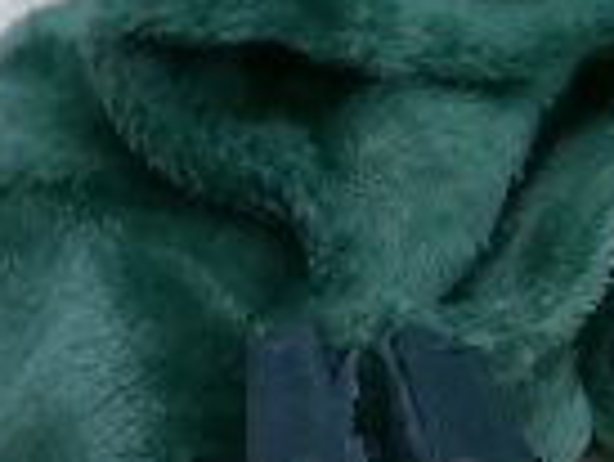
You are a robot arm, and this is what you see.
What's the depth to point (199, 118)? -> Roughly 4.8 inches
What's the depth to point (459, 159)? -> Roughly 5.0 inches
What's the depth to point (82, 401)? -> Roughly 4.5 inches
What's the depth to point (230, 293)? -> Roughly 4.5 inches
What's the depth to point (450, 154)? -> Roughly 5.0 inches
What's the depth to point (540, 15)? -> Roughly 5.2 inches
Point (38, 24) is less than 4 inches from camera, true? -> No
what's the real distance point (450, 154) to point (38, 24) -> Roughly 2.3 inches
